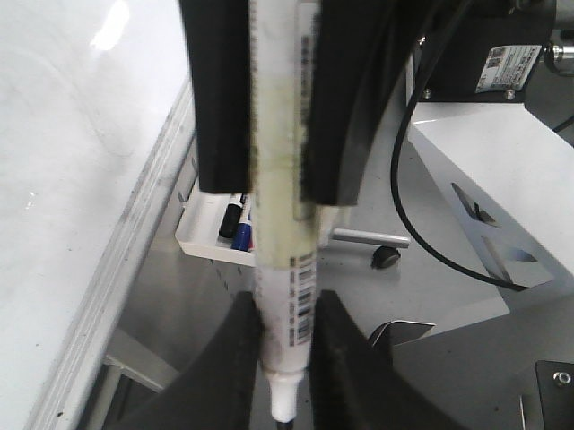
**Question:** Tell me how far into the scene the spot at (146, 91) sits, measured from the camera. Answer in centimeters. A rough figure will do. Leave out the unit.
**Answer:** 28

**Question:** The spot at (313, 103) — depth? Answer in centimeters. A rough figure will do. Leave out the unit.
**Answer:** 8

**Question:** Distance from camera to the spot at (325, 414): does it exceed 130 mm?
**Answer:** nope

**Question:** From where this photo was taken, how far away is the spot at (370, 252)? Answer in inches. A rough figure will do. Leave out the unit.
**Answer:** 47

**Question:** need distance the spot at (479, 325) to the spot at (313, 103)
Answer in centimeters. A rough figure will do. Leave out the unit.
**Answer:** 56

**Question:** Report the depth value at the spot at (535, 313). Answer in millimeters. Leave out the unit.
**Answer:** 462

